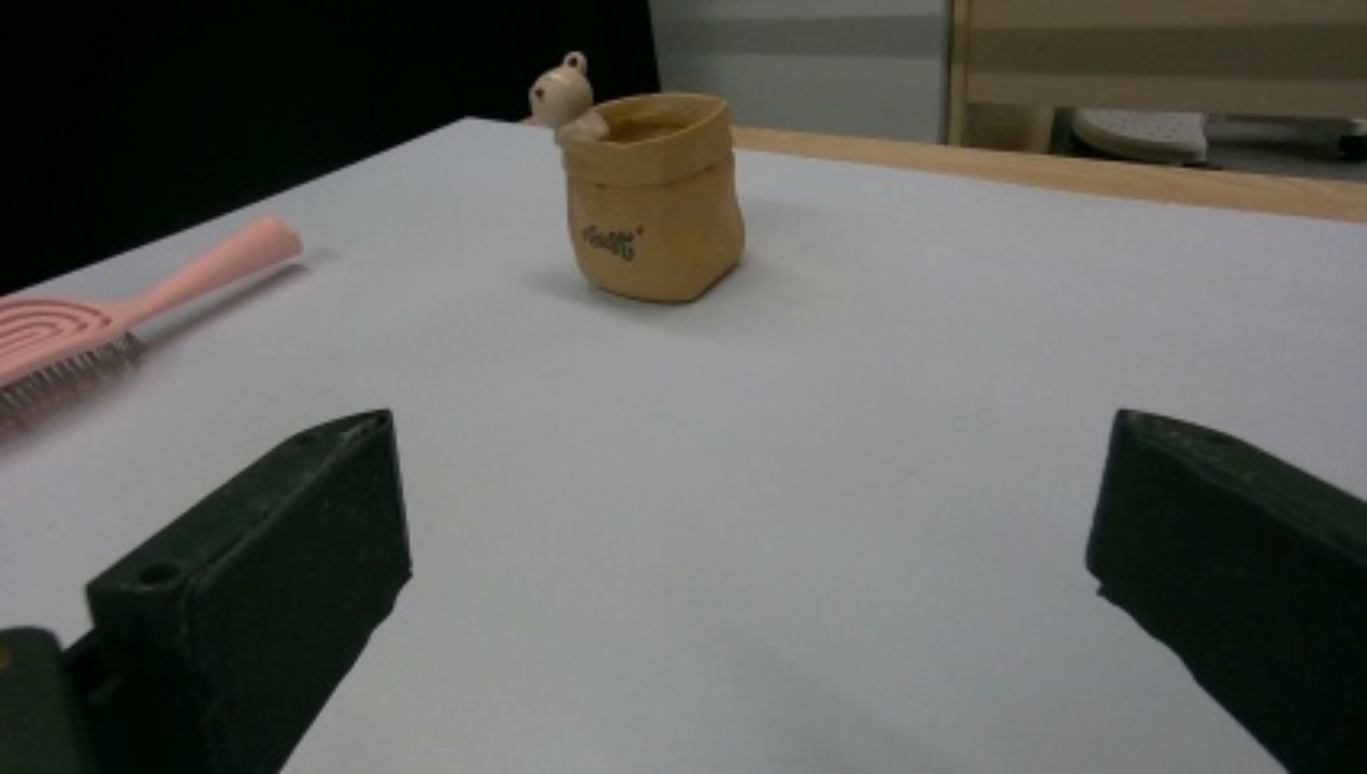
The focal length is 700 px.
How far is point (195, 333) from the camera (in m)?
0.390
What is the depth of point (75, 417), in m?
0.333
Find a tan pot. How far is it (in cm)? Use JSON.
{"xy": [652, 195], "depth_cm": 29.4}
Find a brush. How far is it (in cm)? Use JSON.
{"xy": [98, 314], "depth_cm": 36.5}
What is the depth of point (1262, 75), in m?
1.101
